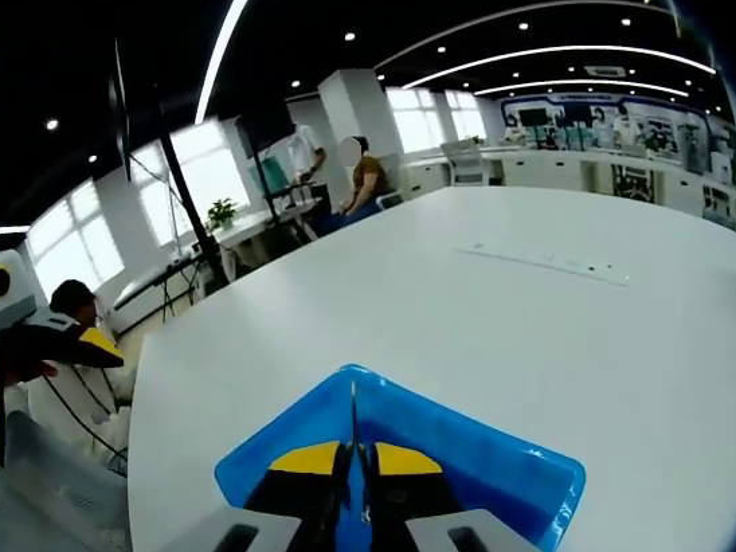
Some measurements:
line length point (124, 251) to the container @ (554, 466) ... 437.2 cm.
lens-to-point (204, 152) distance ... 329.6 cm.
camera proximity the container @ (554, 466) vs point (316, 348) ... The container @ (554, 466).
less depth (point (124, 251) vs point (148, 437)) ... Point (148, 437).
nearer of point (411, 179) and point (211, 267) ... Point (211, 267).
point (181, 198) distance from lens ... 70.1 cm.
